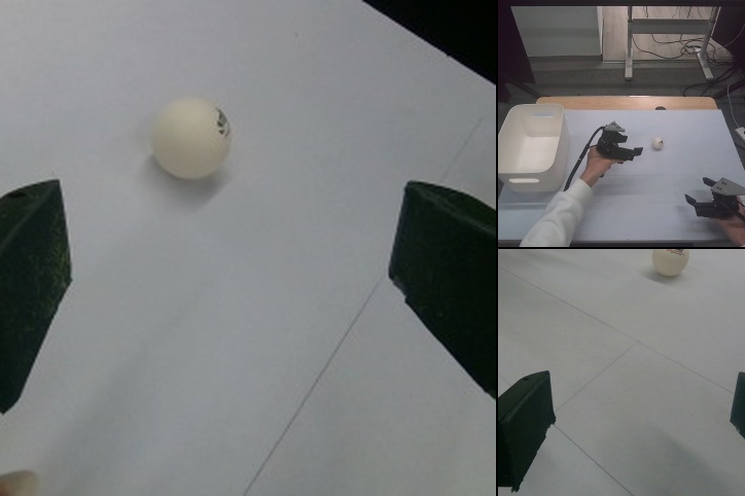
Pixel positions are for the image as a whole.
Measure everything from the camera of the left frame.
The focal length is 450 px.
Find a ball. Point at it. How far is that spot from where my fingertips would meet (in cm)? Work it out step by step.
Where the fingertips would meet: pixel (221, 228), depth: about 10.8 cm
Ball: pixel (193, 139), depth: about 20.7 cm
Ahead = object depth - fingertip depth = 20.7 - 10.8 = 9.9 cm
Right of the fingertips: about -0.9 cm
Down from the fingertips: about -4.5 cm
Distance = sqrt(ahead^2 + right^2 + down^2) = sqrt(9.9^2 + (-0.9)^2 + (-4.5)^2) = 10.9 cm
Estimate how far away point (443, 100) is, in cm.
35.0
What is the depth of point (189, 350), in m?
0.184
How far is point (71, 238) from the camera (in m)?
0.199
